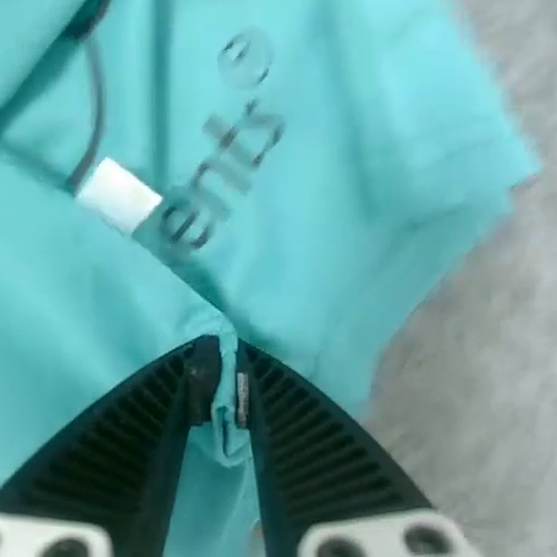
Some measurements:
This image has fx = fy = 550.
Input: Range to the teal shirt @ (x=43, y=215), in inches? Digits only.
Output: 4.8
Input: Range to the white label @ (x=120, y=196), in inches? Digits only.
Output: 5.0
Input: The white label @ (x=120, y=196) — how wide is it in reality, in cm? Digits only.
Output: 1.6
